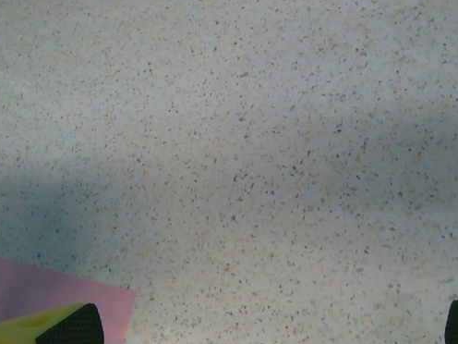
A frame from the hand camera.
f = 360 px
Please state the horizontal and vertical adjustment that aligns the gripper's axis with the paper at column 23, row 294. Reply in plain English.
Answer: To center the paper at column 23, row 294 on the tool axis, the gripper moves 21.7 centimeters to the left and 15.0 centimeters down.
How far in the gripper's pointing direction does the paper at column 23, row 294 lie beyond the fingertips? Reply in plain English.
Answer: The paper at column 23, row 294 is 16.9 centimeters ahead.
